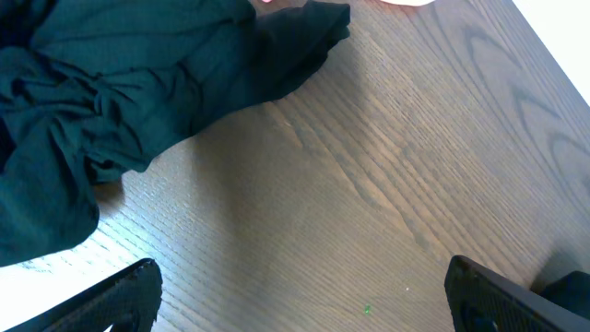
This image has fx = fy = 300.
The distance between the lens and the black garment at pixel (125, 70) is 18 cm.
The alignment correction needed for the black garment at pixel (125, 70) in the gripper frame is 10 cm to the left and 5 cm up.
